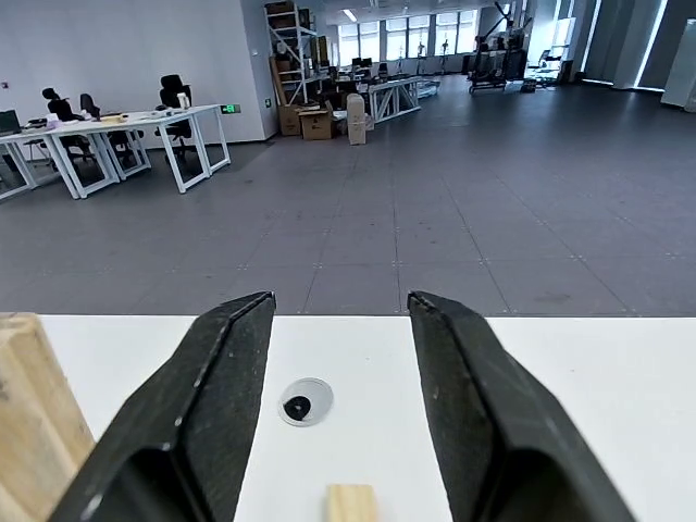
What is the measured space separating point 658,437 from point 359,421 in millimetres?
257

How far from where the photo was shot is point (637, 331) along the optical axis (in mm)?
376

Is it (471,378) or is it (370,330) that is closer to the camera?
(471,378)

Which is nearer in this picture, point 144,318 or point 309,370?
point 309,370

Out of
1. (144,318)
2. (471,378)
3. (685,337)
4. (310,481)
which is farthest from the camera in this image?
(144,318)

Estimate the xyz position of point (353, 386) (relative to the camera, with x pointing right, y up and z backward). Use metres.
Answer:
(0.011, -0.112, -0.353)

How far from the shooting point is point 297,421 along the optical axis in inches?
12.80

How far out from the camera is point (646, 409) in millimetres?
300

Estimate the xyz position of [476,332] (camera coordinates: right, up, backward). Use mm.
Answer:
(27, -10, -68)

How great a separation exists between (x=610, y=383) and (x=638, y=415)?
0.04 m

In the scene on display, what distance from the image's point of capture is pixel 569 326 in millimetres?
392

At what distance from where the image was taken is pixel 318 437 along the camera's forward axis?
30.9 centimetres

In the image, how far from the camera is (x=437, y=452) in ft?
0.25

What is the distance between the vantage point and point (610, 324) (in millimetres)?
389

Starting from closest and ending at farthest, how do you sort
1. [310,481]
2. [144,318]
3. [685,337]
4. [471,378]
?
[471,378] < [310,481] < [685,337] < [144,318]

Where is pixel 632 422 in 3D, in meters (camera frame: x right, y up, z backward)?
(0.257, -0.125, -0.292)

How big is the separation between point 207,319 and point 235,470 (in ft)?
0.10

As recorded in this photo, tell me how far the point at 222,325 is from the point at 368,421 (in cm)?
28.1

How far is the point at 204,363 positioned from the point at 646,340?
1.550 feet

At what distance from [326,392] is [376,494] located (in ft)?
0.36

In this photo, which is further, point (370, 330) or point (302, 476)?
point (370, 330)

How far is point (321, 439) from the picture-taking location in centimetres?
30.8

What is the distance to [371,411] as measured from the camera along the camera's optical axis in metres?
0.33
